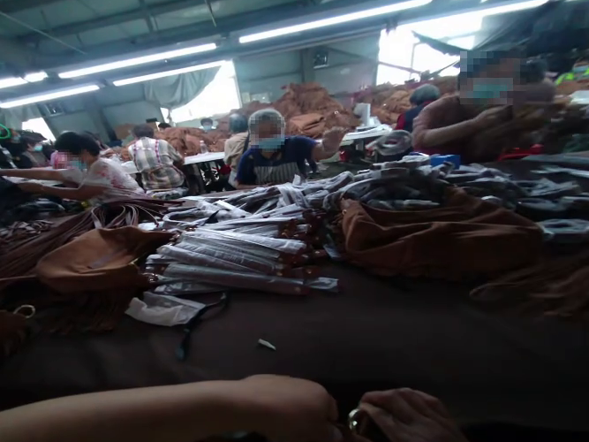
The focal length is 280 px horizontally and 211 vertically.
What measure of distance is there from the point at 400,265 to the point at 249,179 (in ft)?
3.957

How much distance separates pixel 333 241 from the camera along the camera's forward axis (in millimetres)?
678

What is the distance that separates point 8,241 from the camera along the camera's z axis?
0.839 meters

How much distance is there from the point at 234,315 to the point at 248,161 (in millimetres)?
1300

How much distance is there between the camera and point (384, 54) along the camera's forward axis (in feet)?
26.485

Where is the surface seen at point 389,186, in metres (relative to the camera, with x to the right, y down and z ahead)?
(0.239, -0.115, 0.811)

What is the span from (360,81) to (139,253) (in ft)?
31.424

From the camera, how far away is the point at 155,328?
436 mm

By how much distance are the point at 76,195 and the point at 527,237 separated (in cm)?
189.1

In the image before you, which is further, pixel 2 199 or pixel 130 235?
pixel 2 199

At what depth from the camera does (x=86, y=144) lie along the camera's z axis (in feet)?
4.326

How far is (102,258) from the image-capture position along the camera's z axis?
0.602m

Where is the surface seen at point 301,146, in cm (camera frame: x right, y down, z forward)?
(2.0, -51.3, 154.1)

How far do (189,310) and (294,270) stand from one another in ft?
0.746

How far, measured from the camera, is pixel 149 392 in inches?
7.31

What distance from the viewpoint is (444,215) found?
26.23 inches

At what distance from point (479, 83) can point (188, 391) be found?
1849mm

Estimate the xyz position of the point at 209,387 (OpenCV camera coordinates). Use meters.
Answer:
(-0.071, 0.188, 0.211)

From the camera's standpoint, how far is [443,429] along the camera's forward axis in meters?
0.274
